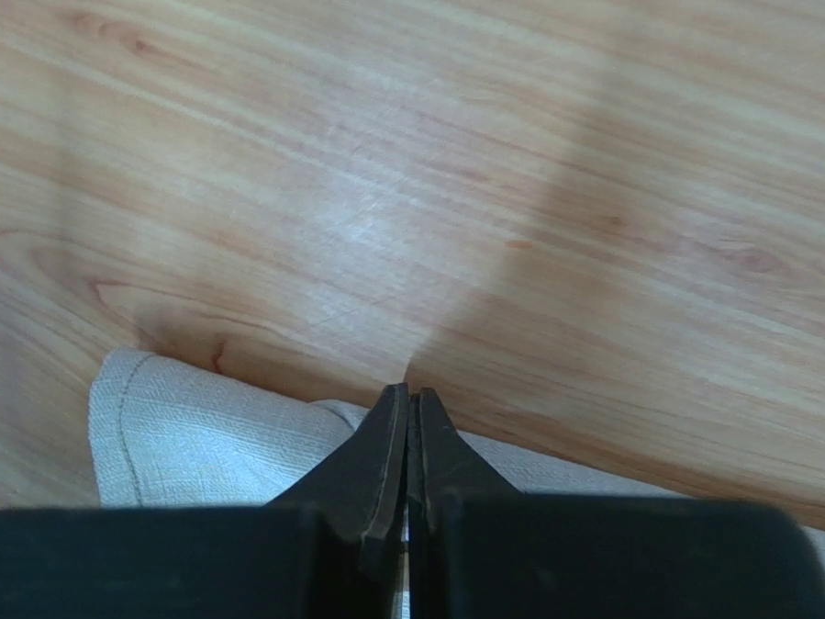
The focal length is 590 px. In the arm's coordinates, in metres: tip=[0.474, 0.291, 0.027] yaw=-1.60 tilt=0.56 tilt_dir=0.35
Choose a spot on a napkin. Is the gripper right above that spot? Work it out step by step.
Napkin: pixel (200, 441)
Going straight down, the gripper lands at: (410, 386)
Gap right in the image ≈ -0.054 m
Gap up in the image ≈ -0.015 m
Image right, in the arm's axes = (cos(yaw), sin(yaw)) = (cos(-1.60), sin(-1.60)) = (-0.029, -1.000)
Image up, in the arm's axes = (-sin(yaw), cos(yaw)) = (1.000, -0.029)
Move = gap right * image right + gap up * image up = -0.054 * (-0.029, -1.000) + (-0.015) * (1.000, -0.029) = (-0.013, 0.054) m
Goal = tip + move = (0.474, 0.291) + (-0.013, 0.054) = (0.461, 0.345) m
Distance to move = sqrt((-0.013)^2 + 0.054^2) = 0.056 m
Lined up (within 0.02 m)? 0.056 >= 0.02, so no
